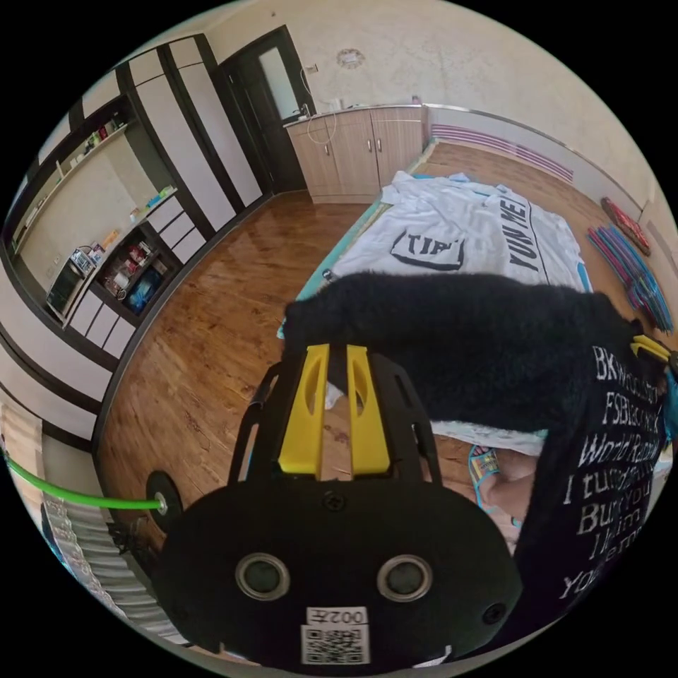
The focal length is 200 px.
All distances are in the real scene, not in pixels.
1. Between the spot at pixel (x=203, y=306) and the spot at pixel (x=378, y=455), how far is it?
180.2 centimeters.
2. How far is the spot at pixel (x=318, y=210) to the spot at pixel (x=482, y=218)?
181.8 centimeters.
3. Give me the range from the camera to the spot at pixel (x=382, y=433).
7.0 centimeters.
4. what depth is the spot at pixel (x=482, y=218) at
40.1 centimeters.
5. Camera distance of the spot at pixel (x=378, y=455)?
6.3 centimeters.
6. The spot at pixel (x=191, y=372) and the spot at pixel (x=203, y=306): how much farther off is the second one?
28.9 centimeters.
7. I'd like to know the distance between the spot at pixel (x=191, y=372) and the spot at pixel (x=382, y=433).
146.2 centimeters.
